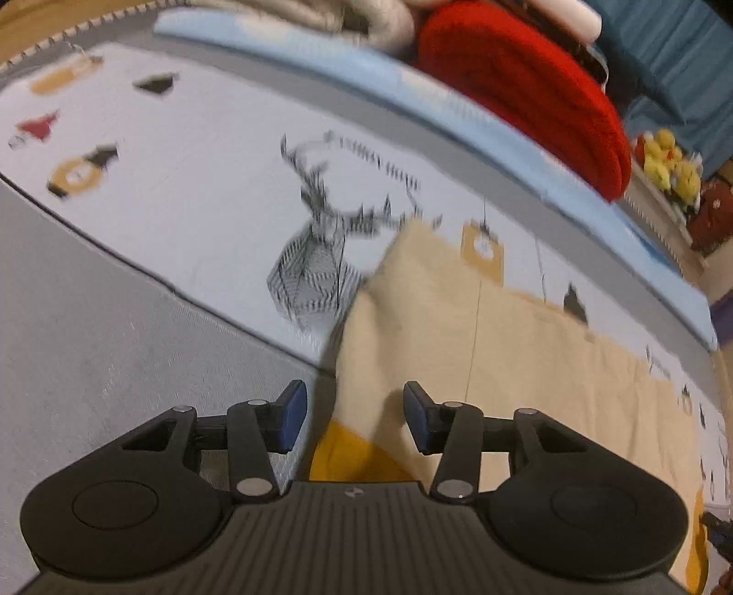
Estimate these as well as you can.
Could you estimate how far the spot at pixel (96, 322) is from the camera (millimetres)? 163 mm
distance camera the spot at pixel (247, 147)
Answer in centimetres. 29.1 cm
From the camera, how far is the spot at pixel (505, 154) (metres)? 0.505 m
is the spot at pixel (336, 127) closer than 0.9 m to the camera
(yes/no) Yes
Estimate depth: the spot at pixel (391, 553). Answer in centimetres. 4.4 cm
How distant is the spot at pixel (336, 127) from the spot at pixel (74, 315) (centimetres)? 34.4 cm
